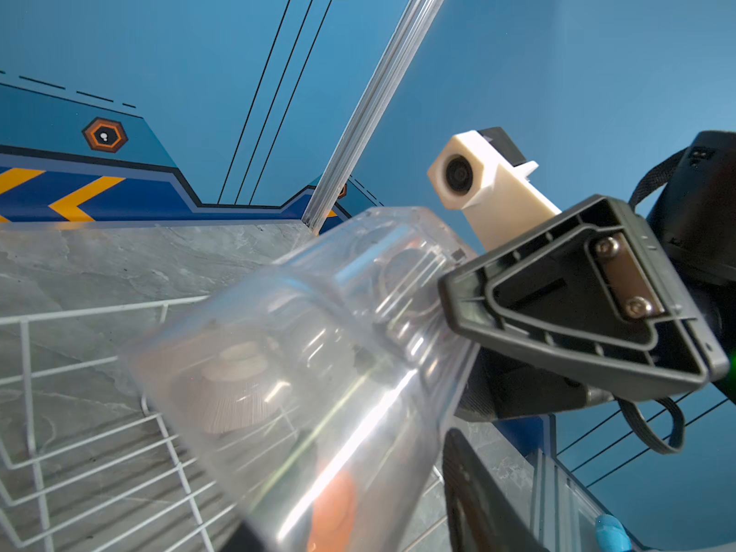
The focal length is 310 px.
Give me the range from the camera to point (67,534). Roughly 9.3 in
Give me the range from the camera to point (480,519). Roughly 2.6 in
Give me the range from the camera to point (16,178). Roughly 15.1 in
Give me the range from the camera to point (159,93). Roughly 16.9 in
Give me the range from the camera to point (133,120). Roughly 16.9 in
Give me the range from the camera to point (712,526). Roughly 20.5 in
